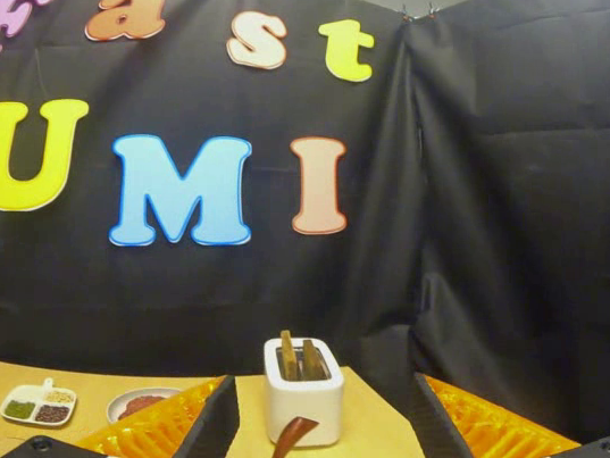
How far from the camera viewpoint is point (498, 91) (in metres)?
0.888

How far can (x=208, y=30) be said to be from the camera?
907 mm

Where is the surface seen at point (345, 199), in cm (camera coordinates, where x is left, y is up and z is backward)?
(-12.2, 10.0, -109.0)

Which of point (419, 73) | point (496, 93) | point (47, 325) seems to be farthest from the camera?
point (419, 73)

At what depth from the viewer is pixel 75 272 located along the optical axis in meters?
0.766

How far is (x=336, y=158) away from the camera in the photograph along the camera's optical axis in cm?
107.5

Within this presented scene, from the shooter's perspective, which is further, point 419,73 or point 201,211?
point 419,73

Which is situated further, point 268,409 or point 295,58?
point 295,58

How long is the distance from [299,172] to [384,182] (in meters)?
0.281

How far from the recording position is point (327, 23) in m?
1.090

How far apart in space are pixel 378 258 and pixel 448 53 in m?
0.826

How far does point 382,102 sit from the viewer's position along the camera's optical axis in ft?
3.777

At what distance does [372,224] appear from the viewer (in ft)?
3.593

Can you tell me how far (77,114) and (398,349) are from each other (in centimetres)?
118.0

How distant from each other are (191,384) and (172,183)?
1.801 ft

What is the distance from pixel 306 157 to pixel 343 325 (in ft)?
1.898

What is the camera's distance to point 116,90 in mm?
798

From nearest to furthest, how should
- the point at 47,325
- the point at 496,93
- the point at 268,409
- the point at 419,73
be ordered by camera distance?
1. the point at 268,409
2. the point at 47,325
3. the point at 496,93
4. the point at 419,73

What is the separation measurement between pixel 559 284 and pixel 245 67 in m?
1.067

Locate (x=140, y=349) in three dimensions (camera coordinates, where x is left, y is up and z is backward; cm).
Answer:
(42.6, -34.7, -82.7)

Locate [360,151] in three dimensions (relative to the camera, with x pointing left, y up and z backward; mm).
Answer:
(-172, 273, -1110)

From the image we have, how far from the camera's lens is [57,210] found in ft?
2.437

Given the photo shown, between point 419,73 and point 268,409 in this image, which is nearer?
point 268,409
